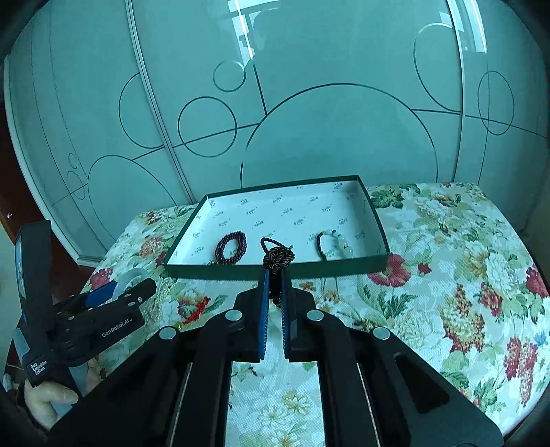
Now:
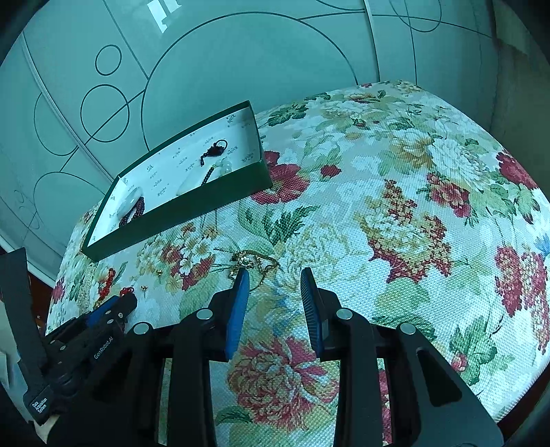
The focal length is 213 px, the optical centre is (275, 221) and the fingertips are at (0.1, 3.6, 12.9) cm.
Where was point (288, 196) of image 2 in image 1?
[396, 283]
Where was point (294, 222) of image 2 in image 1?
[401, 305]
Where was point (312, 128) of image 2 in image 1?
[410, 223]
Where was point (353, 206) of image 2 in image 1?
[437, 300]
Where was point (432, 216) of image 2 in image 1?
[479, 314]
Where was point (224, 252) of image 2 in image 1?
[346, 317]
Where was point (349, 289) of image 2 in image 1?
[430, 354]
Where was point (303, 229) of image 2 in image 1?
[406, 310]
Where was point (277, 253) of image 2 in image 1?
[389, 325]
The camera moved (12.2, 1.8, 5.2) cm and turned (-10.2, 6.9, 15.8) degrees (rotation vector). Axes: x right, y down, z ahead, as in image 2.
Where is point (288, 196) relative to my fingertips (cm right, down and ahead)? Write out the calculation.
In image 1: (396, 283)
Lens distortion: too large to triangulate
Depth by eye ~ 20.1 cm
Right of the camera = (x - centre x) * depth / focal length = (288 - 275) * 20.1 / 213 = 1.2 cm
Down from the camera = (y - centre y) * depth / focal length = (196 - 221) * 20.1 / 213 = -2.4 cm
From the fingertips = (right, down, depth) - fingertips = (1.2, -2.4, 20.1) - (0.1, 3.6, 12.9) = (1.1, -6.0, 7.2) cm
Would the fingertips close on that exact spot? no
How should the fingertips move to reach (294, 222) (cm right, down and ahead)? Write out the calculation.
In image 1: (401, 305)
Lens distortion: too large to triangulate
Depth by eye ~ 18.1 cm
Right of the camera = (x - centre x) * depth / focal length = (294 - 275) * 18.1 / 213 = 1.6 cm
Down from the camera = (y - centre y) * depth / focal length = (222 - 221) * 18.1 / 213 = 0.1 cm
From the fingertips = (right, down, depth) - fingertips = (1.6, 0.1, 18.1) - (0.1, 3.6, 12.9) = (1.5, -3.5, 5.2) cm
Would the fingertips close on that exact spot? no
